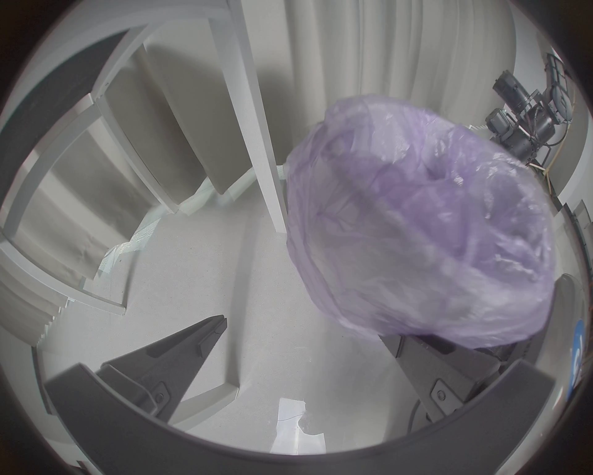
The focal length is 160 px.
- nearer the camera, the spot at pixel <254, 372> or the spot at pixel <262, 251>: The spot at pixel <254, 372>.
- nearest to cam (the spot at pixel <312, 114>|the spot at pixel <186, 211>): The spot at pixel <312, 114>.
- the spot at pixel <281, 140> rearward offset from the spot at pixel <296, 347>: 5.7 inches.
